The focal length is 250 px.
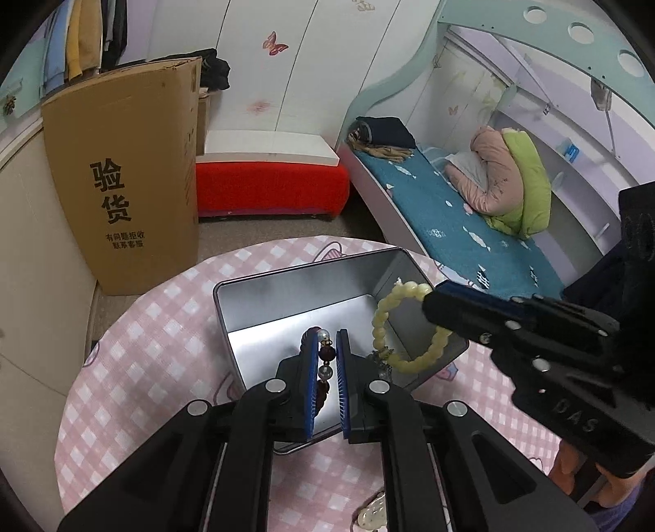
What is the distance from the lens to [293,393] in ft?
0.26

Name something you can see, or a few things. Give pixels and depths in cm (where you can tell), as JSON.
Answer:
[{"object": "red bench", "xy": [270, 184], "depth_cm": 109.5}, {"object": "open silver tin box", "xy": [261, 287], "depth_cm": 15.0}, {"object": "round pink checked table", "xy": [135, 359], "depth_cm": 14.2}, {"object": "dark red bead bracelet", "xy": [325, 354]}, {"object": "tall cardboard box", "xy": [123, 179], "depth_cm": 48.7}, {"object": "bed", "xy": [470, 229], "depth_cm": 106.0}]

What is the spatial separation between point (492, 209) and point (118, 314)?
6.102 feet

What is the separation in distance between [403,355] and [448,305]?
0.11 m

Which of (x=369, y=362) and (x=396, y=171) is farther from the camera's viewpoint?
(x=396, y=171)

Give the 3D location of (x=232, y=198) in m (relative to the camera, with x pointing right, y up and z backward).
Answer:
(-0.445, 0.354, -1.079)

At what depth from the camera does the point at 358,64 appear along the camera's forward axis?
100.5cm

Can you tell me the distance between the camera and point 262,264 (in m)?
0.23

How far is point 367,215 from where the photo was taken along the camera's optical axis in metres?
1.59

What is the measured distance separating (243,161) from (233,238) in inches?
14.94

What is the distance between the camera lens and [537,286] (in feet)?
3.24

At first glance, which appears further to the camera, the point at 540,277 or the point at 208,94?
the point at 540,277

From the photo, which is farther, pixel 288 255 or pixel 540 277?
pixel 540 277

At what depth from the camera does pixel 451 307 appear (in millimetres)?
112

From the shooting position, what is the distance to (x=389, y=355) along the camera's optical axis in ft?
0.54

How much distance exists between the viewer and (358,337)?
21.0 centimetres

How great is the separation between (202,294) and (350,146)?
4.344 feet

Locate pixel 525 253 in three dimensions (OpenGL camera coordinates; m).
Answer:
(1.157, 0.124, -1.164)
